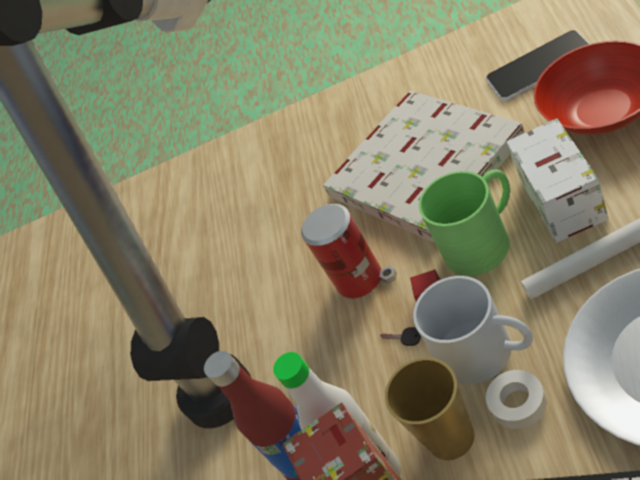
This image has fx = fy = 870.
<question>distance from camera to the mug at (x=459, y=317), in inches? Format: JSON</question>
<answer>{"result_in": 40.7}</answer>
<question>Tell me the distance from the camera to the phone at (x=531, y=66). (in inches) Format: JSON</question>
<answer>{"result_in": 50.3}</answer>
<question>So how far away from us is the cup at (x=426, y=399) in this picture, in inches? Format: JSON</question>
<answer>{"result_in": 37.3}</answer>
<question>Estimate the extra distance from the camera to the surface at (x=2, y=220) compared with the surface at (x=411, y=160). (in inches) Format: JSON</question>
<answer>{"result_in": 86.2}</answer>
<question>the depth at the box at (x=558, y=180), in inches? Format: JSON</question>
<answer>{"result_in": 40.4}</answer>
